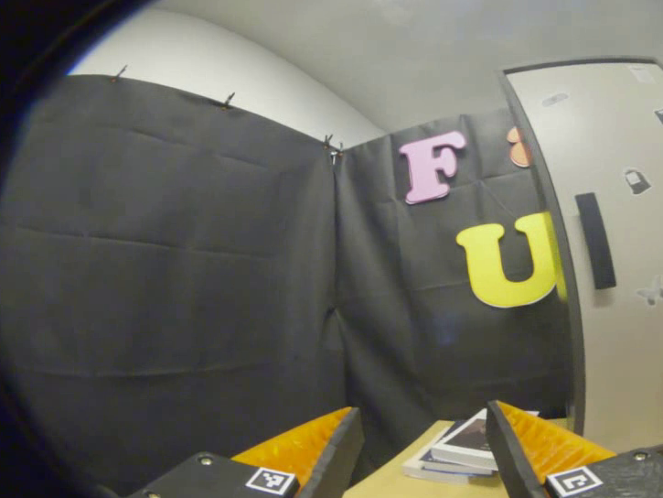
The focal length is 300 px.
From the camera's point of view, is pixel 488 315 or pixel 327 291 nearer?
pixel 488 315

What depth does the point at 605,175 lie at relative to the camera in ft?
0.953

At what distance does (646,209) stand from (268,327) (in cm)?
110.1

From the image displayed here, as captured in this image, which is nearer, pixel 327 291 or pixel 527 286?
pixel 527 286

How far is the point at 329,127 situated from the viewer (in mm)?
2314

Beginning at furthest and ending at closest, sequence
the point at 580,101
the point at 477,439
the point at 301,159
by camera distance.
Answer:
1. the point at 301,159
2. the point at 477,439
3. the point at 580,101

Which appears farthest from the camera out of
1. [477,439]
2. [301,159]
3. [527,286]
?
[301,159]

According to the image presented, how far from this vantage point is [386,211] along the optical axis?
1.255 meters

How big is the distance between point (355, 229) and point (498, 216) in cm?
62.6

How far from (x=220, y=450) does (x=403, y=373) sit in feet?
2.605

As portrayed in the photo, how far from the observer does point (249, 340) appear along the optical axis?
93.7 cm

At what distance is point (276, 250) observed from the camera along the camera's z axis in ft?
3.772

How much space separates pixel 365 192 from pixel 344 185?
0.135 m

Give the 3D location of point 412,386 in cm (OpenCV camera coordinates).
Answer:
(29.5, 63.0, 102.2)

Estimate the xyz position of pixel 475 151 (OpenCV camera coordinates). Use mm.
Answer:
(588, -496, 1085)

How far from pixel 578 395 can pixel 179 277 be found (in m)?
1.042

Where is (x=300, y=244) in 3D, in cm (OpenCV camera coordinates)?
(-13.3, -2.0, 123.5)

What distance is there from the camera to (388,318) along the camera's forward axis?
1.127 meters

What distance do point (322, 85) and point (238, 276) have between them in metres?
2.317

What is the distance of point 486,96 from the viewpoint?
226.6cm

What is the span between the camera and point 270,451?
93 millimetres

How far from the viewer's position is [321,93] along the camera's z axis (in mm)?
2350

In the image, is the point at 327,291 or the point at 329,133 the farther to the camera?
the point at 329,133
